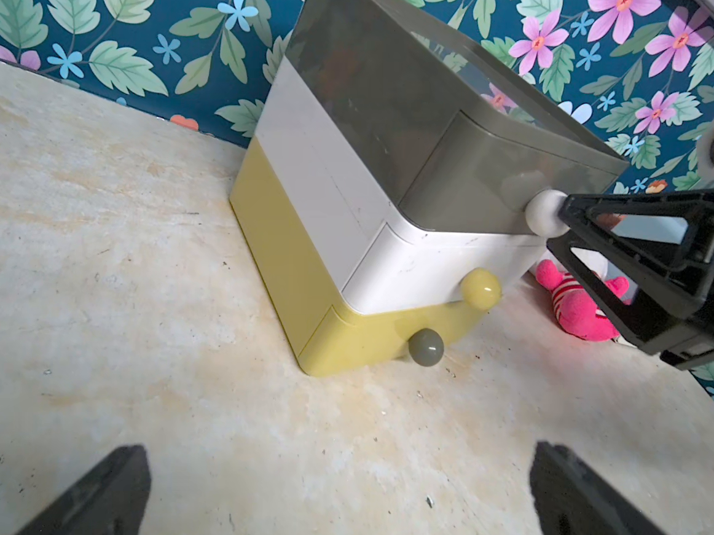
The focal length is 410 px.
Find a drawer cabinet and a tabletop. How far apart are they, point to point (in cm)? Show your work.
Drawer cabinet: pixel (321, 168), depth ≈ 29.0 cm
Tabletop: pixel (33, 309), depth ≈ 24.7 cm
Difference in the image plane ≈ 18.9 cm
Depth difference = 29.0 - 24.7 = 4.3 cm
Straight-line distance = sqrt(difference in the image plane^2 + depth difference^2) = sqrt(18.9^2 + 4.3^2) = 19.4 cm
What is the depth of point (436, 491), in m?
0.29
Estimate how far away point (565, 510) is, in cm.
8.1
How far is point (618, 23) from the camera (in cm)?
54.2
